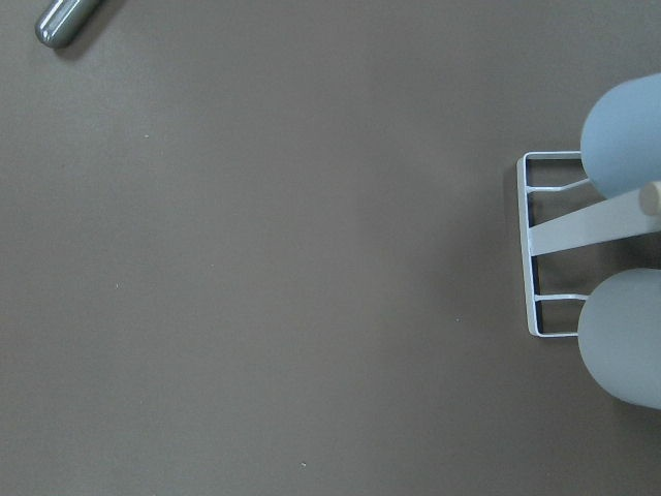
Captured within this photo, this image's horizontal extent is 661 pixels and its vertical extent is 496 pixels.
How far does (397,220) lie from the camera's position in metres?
0.360

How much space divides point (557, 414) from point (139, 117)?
382 millimetres

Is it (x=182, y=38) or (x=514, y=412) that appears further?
(x=182, y=38)

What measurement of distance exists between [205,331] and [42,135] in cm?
20.2

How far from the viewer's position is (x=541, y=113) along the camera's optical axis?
363 millimetres

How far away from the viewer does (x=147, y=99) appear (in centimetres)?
37.6

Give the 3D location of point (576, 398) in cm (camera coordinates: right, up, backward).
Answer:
(17.5, -10.5, -34.2)

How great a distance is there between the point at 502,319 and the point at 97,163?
1.077 feet

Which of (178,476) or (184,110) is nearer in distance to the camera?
(178,476)

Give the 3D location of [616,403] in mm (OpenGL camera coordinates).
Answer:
(203, -109, -341)

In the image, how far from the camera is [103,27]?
0.383 meters

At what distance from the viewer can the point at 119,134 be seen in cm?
37.4

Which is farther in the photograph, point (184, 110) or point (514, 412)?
point (184, 110)

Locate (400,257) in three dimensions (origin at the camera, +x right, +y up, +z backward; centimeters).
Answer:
(5.1, -0.5, -35.7)

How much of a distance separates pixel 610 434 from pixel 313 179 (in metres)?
0.282

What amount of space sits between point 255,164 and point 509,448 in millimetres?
278

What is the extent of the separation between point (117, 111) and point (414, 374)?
11.98 inches

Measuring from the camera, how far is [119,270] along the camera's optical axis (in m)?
0.363

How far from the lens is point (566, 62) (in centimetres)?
36.6

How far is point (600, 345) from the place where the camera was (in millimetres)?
245

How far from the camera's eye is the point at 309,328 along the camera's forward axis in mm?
354
